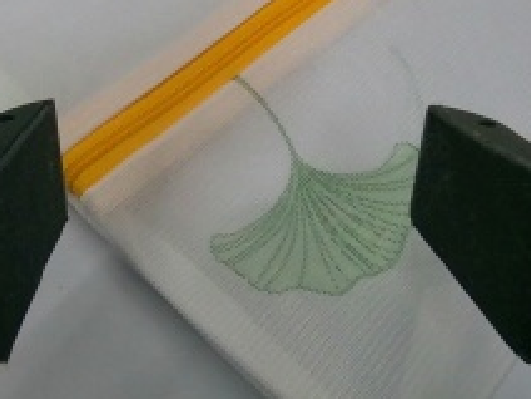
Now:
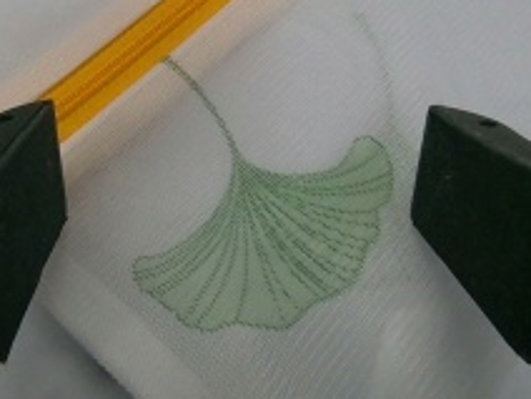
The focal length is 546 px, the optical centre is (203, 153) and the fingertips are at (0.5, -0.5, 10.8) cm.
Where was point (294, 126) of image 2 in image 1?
[343, 134]
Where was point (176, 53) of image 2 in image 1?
[245, 73]
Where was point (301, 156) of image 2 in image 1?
[350, 159]
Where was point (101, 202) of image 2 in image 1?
[182, 190]
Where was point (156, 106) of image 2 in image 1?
[228, 115]
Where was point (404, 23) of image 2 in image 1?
[434, 55]
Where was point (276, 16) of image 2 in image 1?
[327, 46]
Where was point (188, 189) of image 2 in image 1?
[255, 182]
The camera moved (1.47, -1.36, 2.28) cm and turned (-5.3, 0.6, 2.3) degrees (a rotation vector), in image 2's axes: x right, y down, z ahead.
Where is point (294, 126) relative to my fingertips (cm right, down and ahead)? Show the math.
Match in image 1: (343, 134)
Lens distortion: small
Without the rotation = (343, 134) rotated by (5.3, -0.6, -2.3) degrees = (336, 78)
Shift in y = 78 - 126 = -48 px
Pixels from centre = 78 - 153 = -75 px
Depth = (focal length * move down - pixels from centre * move ahead) / shift = (546 * (-1.36) - (-75) * 2.28) / (-48) = (-742.56 - (-171)) / (-48) = -571.56 / (-48) = 11.9 cm
Right of the camera = (x - centre x) * depth / focal length = (294 - 203) * 11.9 / 546 = 2.0 cm
Down from the camera = (y - centre y) * depth / focal length = (126 - 153) * 11.9 / 546 = -0.6 cm
From the fingertips = (right, down, depth) - fingertips = (2.0, -0.6, 11.9) - (0.5, -0.5, 10.8) = (1.5, -0.1, 1.1) cm
Between the fingers? maybe
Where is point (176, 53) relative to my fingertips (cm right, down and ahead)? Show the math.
Match in image 1: (245, 73)
Lens distortion: small
Without the rotation = (245, 73) rotated by (5.3, -0.6, -2.3) degrees = (236, 19)
Shift in x = 236 - 176 = 60 px
Pixels from centre = 236 - 203 = 33 px
Depth = (focal length * move right - pixels from centre * move ahead) / shift = (546 * 1.47 - 33 * 2.28) / 60 = (802.62 - 75.24) / 60 = 727.38 / 60 = 12.1 cm
Right of the camera = (x - centre x) * depth / focal length = (176 - 203) * 12.1 / 546 = -0.6 cm
Down from the camera = (y - centre y) * depth / focal length = (53 - 153) * 12.1 / 546 = -2.2 cm
From the fingertips = (right, down, depth) - fingertips = (-0.6, -2.2, 12.1) - (0.5, -0.5, 10.8) = (-1.1, -1.7, 1.3) cm
Between the fingers? no
